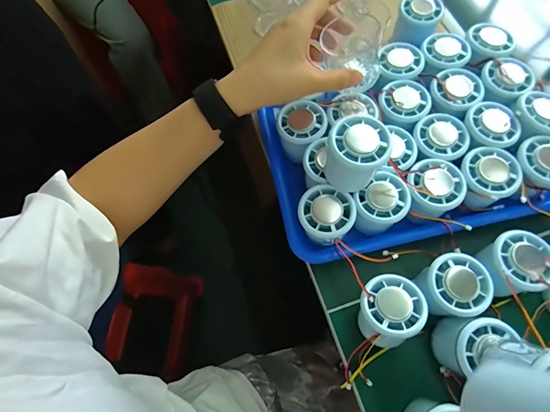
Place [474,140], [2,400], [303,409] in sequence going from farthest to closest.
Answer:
[303,409], [474,140], [2,400]

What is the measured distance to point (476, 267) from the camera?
0.317 metres

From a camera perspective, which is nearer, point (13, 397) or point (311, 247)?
point (13, 397)

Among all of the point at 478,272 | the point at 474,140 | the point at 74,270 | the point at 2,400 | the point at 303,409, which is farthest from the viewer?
the point at 303,409

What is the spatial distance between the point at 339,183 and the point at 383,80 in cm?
14.8

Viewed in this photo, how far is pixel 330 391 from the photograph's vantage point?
487 millimetres

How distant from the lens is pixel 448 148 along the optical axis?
357 millimetres

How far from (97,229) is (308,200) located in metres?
0.199

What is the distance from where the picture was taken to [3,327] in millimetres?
216

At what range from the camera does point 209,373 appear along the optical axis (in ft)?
1.637

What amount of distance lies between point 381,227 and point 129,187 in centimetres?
27.0

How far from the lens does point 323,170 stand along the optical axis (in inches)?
13.81

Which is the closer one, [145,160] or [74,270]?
[74,270]

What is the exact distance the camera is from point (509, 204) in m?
0.366

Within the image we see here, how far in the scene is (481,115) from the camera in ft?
1.201

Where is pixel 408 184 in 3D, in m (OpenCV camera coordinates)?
(0.136, -0.022, 0.343)

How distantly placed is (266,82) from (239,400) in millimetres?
410

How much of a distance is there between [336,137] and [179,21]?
1.108m

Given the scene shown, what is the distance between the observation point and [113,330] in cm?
63.2

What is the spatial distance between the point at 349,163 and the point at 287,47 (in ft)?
0.375

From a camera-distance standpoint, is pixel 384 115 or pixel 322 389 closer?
pixel 384 115

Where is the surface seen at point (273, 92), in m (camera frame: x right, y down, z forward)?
(-0.001, -0.106, 0.313)

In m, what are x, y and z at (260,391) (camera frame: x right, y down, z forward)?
(-0.020, 0.266, 0.481)
